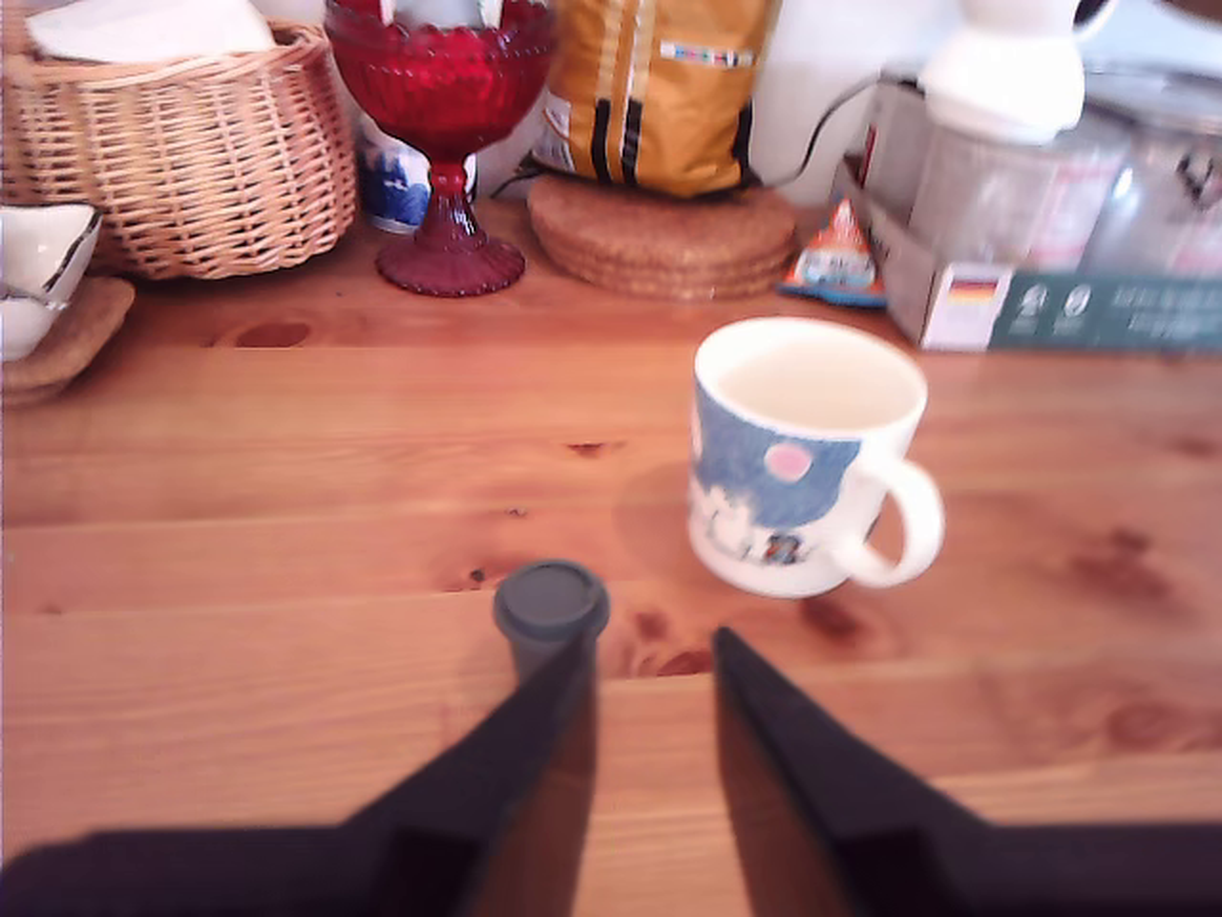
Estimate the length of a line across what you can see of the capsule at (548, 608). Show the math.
Actual span ≈ 3.3 cm
Edge pixels: (506, 636), (597, 577)
Apparent span = √((597 - 506)² + (636 - 577)²) = 108 px
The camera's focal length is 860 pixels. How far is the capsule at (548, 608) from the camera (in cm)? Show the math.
Depth = focal length · actual span / apparent span = 860 · 3.3 / 108 = 26.3 cm
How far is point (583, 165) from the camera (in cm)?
58.1
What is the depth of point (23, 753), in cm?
25.9
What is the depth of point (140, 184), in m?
0.444
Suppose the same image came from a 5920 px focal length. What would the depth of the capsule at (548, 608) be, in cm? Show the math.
Depth = focal length · actual span / apparent span = 5920 · 3.3 / 108 = 180.9 cm
